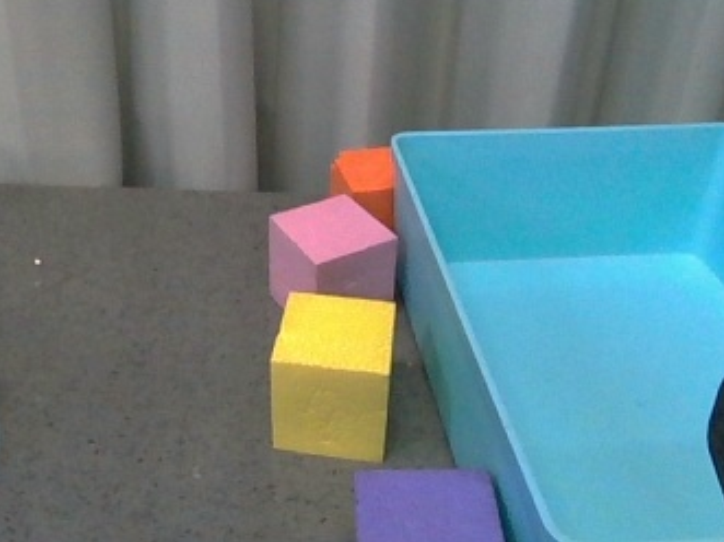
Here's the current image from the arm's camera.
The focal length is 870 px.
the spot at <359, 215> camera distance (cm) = 55.9
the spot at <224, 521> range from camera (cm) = 43.5
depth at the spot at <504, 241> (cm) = 63.1
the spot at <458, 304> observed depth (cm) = 42.5
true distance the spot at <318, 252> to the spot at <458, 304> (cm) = 12.1
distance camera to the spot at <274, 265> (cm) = 56.3
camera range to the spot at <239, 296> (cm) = 58.9
